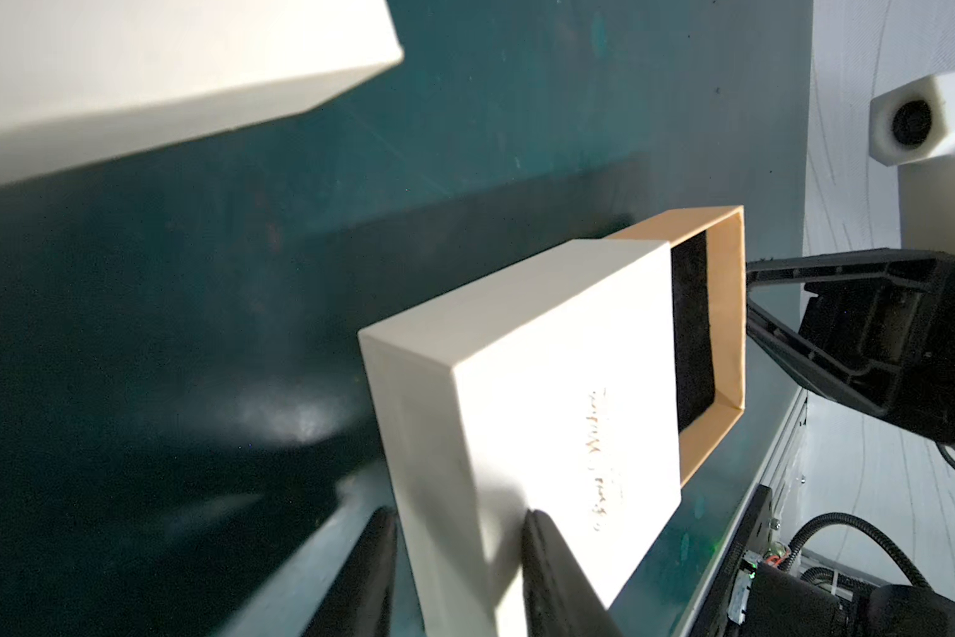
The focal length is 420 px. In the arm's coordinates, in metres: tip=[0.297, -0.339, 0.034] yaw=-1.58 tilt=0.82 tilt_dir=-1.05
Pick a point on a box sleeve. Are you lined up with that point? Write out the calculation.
Box sleeve: pixel (549, 389)
Spot straight below the gripper: (461, 536)
Offset right in the image ≈ 0.016 m
Offset up in the image ≈ 0.031 m
Image right, in the arm's axes = (cos(yaw), sin(yaw)) = (cos(-1.58), sin(-1.58)) = (-0.009, -1.000)
Image up, in the arm's axes = (-sin(yaw), cos(yaw)) = (1.000, -0.009)
Move = offset right × image right + offset up × image up = 0.016 × (-0.009, -1.000) + 0.031 × (1.000, -0.009) = (0.031, -0.016) m
Target = tip + move = (0.297, -0.339) + (0.031, -0.016) = (0.328, -0.355) m
Length of the move = √(0.031² + (-0.016)²) = 0.035 m
Lined up (within 0.02 m)? 0.035 ≥ 0.02, so no
